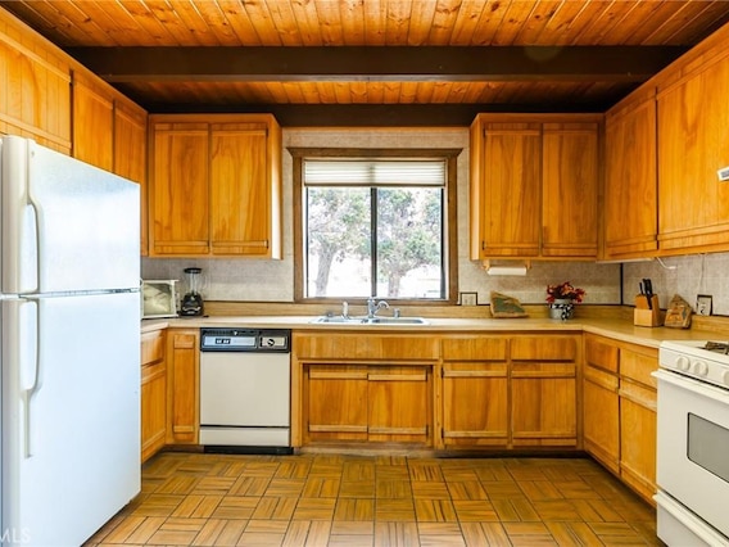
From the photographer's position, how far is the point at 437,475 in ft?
9.00

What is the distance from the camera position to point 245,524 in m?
2.22

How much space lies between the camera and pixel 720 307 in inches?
100

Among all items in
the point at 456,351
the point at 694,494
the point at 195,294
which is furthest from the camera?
the point at 195,294

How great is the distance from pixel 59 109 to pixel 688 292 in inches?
149

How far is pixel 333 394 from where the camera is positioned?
3.02 metres

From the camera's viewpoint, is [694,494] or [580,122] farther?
[580,122]

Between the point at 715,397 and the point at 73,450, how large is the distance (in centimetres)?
251

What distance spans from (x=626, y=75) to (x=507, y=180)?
0.93 meters

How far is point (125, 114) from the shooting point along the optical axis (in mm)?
3021

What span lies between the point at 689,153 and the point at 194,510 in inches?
124

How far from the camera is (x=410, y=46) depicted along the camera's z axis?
2.63m

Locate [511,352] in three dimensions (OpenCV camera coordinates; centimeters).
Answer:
(96, 52, 296)

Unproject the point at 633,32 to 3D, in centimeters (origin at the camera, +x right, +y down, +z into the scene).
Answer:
(149, -133, 249)

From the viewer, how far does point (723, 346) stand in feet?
6.07

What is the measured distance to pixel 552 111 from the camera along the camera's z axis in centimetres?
346

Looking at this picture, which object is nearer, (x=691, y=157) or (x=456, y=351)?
(x=691, y=157)

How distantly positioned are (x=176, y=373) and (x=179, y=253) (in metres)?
0.86

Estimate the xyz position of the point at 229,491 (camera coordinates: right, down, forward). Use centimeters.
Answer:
(-76, 122, 256)

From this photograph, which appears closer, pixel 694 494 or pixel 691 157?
pixel 694 494

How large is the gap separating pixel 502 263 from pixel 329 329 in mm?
1509

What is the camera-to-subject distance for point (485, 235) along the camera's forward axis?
10.7ft

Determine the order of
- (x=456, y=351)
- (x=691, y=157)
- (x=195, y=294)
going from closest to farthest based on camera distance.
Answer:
(x=691, y=157), (x=456, y=351), (x=195, y=294)
